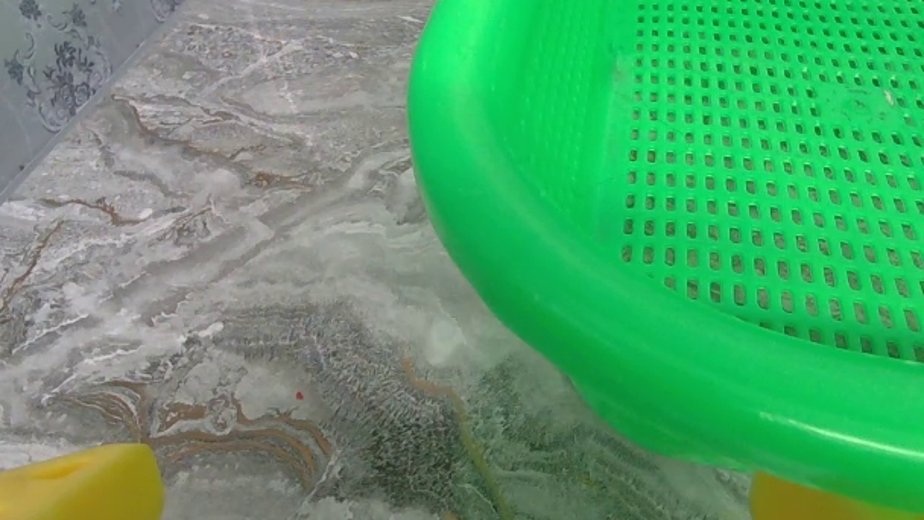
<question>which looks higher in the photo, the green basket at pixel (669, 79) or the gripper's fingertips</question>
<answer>the green basket at pixel (669, 79)</answer>
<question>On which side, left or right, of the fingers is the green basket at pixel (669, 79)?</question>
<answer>right</answer>
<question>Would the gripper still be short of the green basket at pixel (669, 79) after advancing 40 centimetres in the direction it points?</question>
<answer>no</answer>
